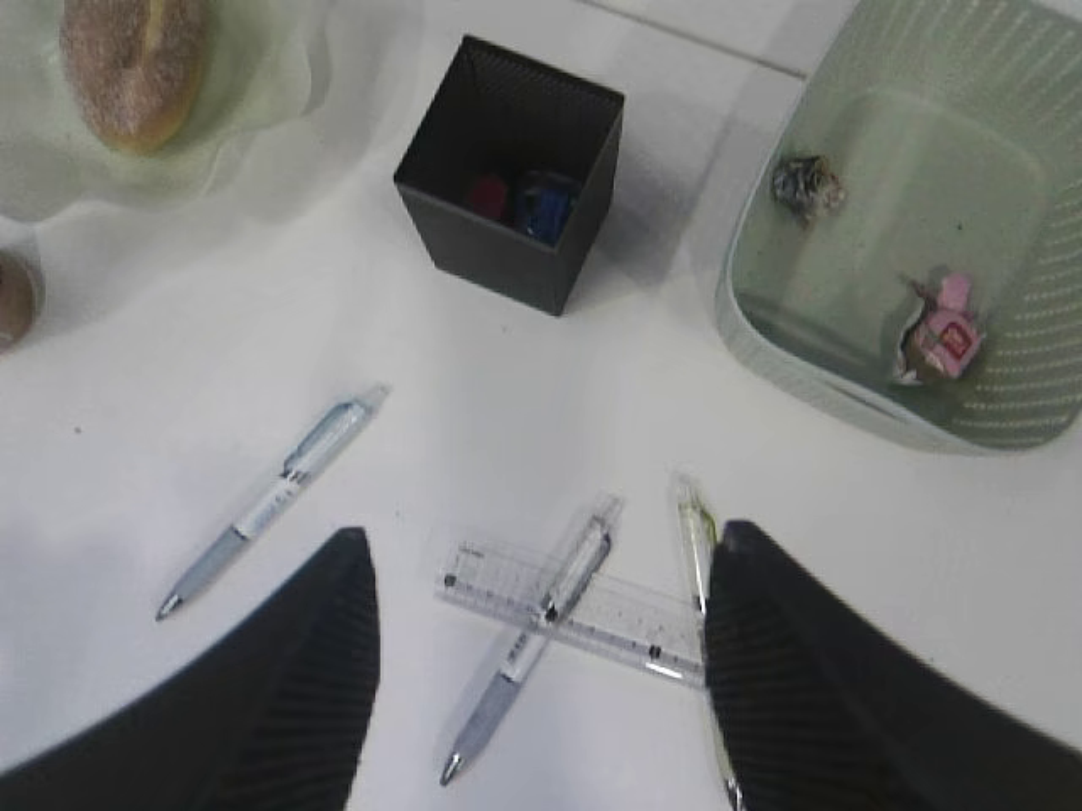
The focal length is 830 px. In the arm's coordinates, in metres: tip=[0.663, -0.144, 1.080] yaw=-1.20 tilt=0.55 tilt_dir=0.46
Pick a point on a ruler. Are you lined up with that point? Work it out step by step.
Ruler: pixel (644, 629)
Where the gripper would land: (559, 495)
Error right in the image ≈ 0.039 m
Error up in the image ≈ -0.062 m
Image right, in the arm's axes = (cos(yaw), sin(yaw)) = (cos(-1.20), sin(-1.20)) = (0.362, -0.932)
Image up, in the arm's axes = (-sin(yaw), cos(yaw)) = (0.932, 0.362)
Move = error right × image right + error up × image up = 0.039 × (0.362, -0.932) + (-0.062) × (0.932, 0.362) = (-0.044, -0.059) m
Goal = tip + move = (0.663, -0.144) + (-0.044, -0.059) = (0.619, -0.203) m
Length of the move = √((-0.044)² + (-0.059)²) = 0.074 m
Lined up (within 0.02 m)? 0.074 ≥ 0.02, so no
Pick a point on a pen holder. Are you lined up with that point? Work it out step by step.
Pen holder: pixel (504, 173)
Where the gripper would land: (559, 495)
Error right in the image ≈ -0.026 m
Error up in the image ≈ 0.163 m
Image right, in the arm's axes = (cos(yaw), sin(yaw)) = (cos(-1.20), sin(-1.20)) = (0.362, -0.932)
Image up, in the arm's axes = (-sin(yaw), cos(yaw)) = (0.932, 0.362)
Move = error right × image right + error up × image up = -0.026 × (0.362, -0.932) + 0.163 × (0.932, 0.362) = (0.143, 0.083) m
Goal = tip + move = (0.663, -0.144) + (0.143, 0.083) = (0.806, -0.061) m
Length of the move = √(0.143² + 0.083²) = 0.165 m
Lined up (within 0.02 m)? 0.165 ≥ 0.02, so no
